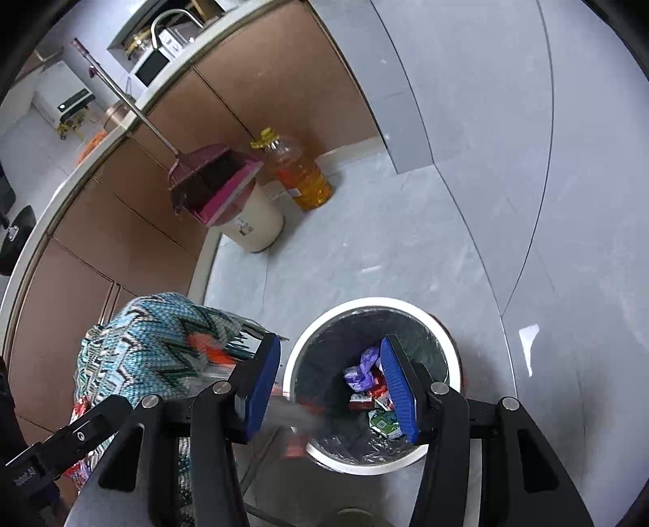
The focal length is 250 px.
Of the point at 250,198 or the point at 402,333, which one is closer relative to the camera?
the point at 402,333

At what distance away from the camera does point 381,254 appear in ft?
2.310

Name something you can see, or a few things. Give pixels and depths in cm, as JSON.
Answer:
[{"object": "bin", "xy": [324, 385], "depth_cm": 39.3}]

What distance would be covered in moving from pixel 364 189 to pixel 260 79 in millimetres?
569

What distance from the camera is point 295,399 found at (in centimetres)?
33.6

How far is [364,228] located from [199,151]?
2.021ft

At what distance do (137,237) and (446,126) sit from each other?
106.3 centimetres

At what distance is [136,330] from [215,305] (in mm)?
750

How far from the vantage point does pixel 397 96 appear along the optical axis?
1.887 feet

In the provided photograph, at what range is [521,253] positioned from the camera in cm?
28.2

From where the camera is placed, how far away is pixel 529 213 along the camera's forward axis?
0.725ft

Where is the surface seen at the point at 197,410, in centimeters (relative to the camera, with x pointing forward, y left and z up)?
(6.3, 4.2, -4.2)

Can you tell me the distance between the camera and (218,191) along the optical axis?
761 mm

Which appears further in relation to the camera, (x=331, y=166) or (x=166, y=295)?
(x=331, y=166)

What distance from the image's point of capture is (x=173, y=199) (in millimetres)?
705

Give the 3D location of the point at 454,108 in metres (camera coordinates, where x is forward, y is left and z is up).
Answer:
(0.326, -0.218, 0.297)

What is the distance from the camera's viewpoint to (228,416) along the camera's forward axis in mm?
67

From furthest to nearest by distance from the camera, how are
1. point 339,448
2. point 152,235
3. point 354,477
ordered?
point 152,235 > point 354,477 > point 339,448
